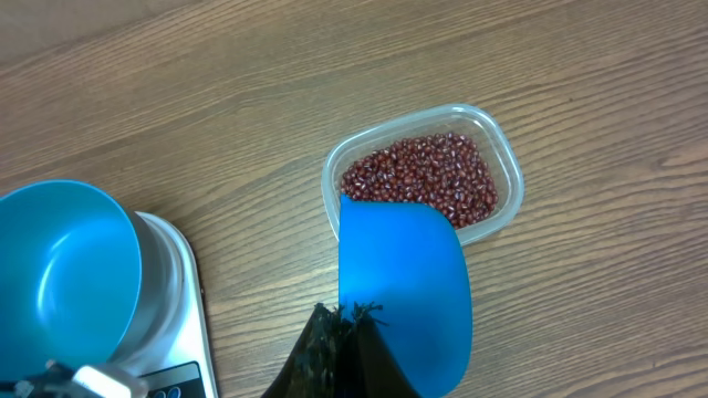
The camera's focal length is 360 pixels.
Operator: Which has the larger depth value, the point at (73, 229) or the point at (284, 34)?
Robot: The point at (284, 34)
Operator: Tell me how far into the scene the point at (206, 336) sits, measured from the camera. Report lengths in cm.
Robot: 33.7 cm
Operator: Give the depth of the point at (535, 322) relative to the camera. Report lengths in cm.
Robot: 32.8 cm
Operator: How much distance separates the camera from the point at (624, 245) in cm?
Robot: 33.8 cm
Operator: What is the depth value of the point at (378, 83) in cm?
Robot: 40.5 cm
Operator: If you measured straight from the point at (206, 336) to the point at (73, 229) with a ruler, what would you get in cm?
Robot: 16.3 cm
Operator: Tell me the distance between the camera and the point at (549, 217). Report lengths in cm.
Robot: 35.1 cm
